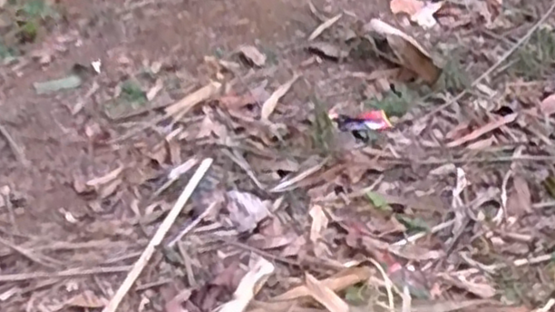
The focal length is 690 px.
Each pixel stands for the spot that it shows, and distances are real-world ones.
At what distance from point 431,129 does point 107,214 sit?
2.065 feet

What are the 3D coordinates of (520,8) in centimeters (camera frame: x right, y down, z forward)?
(67.4, -41.3, 186.1)

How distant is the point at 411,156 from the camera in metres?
1.276

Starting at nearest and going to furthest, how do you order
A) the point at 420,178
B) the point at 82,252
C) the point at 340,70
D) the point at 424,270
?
the point at 424,270
the point at 82,252
the point at 420,178
the point at 340,70

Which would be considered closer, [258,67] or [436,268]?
[436,268]

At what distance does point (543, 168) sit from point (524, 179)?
5.1cm

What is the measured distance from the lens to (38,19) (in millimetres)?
1938

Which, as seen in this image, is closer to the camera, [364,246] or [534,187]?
[364,246]

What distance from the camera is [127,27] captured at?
1903mm

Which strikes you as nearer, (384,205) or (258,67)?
(384,205)

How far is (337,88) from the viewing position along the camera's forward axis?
156.1 cm

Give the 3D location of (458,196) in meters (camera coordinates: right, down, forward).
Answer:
(0.313, 0.069, 1.161)

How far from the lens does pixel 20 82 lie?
172.7 cm

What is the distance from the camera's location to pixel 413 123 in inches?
54.30

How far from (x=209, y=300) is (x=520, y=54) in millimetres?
977

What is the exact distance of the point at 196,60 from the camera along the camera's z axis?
168.9cm

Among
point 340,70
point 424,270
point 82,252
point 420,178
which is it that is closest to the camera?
point 424,270

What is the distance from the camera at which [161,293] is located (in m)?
0.983

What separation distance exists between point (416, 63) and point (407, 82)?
71 millimetres

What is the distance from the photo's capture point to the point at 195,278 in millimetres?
1013

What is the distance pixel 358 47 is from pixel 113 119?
585mm

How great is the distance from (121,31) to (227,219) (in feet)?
3.083

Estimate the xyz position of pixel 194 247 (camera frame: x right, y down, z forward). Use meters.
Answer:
(-0.125, 0.140, 1.075)
